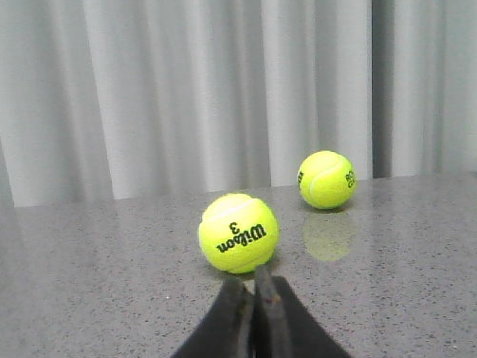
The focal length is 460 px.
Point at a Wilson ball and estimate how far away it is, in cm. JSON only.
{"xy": [239, 234], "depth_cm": 37.0}
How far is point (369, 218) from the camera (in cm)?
50.8
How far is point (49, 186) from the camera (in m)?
0.675
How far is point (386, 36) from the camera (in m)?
0.635
